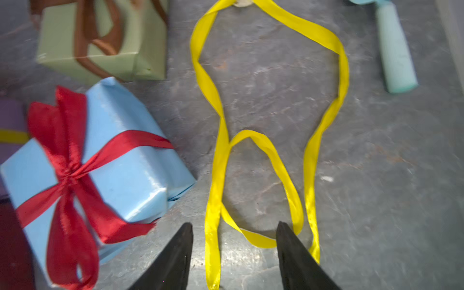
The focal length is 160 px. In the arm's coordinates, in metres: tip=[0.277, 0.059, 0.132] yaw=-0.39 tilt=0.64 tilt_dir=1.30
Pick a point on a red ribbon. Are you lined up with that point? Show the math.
Red ribbon: pixel (57, 124)
Going straight down, the gripper lands at: (242, 199)
Offset right in the image: about -0.164 m
Offset up in the image: about 0.072 m
Image right, in the arm's axes = (cos(yaw), sin(yaw)) = (cos(-0.39), sin(-0.39)) = (0.925, -0.380)
Image up, in the arm's axes = (-sin(yaw), cos(yaw)) = (0.380, 0.925)
Move = offset right * image right + offset up * image up = -0.164 * (0.925, -0.380) + 0.072 * (0.380, 0.925) = (-0.124, 0.129) m
Goal = tip + move = (0.277, 0.059) + (-0.124, 0.129) = (0.153, 0.188) m
Distance to move = sqrt((-0.124)^2 + 0.129^2) = 0.179 m
Lined up (within 0.02 m)? 0.179 >= 0.02, so no
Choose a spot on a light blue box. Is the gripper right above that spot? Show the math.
Light blue box: pixel (141, 183)
Going straight down, the gripper lands at: (242, 199)
Offset right in the image: about -0.087 m
Offset up in the image: about 0.023 m
Image right, in the arm's axes = (cos(yaw), sin(yaw)) = (cos(-0.39), sin(-0.39)) = (0.925, -0.380)
Image up, in the arm's axes = (-sin(yaw), cos(yaw)) = (0.380, 0.925)
Move = offset right * image right + offset up * image up = -0.087 * (0.925, -0.380) + 0.023 * (0.380, 0.925) = (-0.072, 0.054) m
Goal = tip + move = (0.277, 0.059) + (-0.072, 0.054) = (0.205, 0.113) m
Distance to move = sqrt((-0.072)^2 + 0.054^2) = 0.090 m
Lined up (within 0.02 m)? 0.090 >= 0.02, so no
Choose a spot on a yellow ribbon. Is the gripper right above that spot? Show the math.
Yellow ribbon: pixel (308, 28)
Going straight down, the gripper lands at: (242, 199)
Offset right in the image: about 0.098 m
Offset up in the image: about 0.226 m
Image right, in the arm's axes = (cos(yaw), sin(yaw)) = (cos(-0.39), sin(-0.39)) = (0.925, -0.380)
Image up, in the arm's axes = (-sin(yaw), cos(yaw)) = (0.380, 0.925)
Move = offset right * image right + offset up * image up = 0.098 * (0.925, -0.380) + 0.226 * (0.380, 0.925) = (0.177, 0.172) m
Goal = tip + move = (0.277, 0.059) + (0.177, 0.172) = (0.454, 0.231) m
Distance to move = sqrt(0.177^2 + 0.172^2) = 0.247 m
Lined up (within 0.02 m)? 0.247 >= 0.02, so no
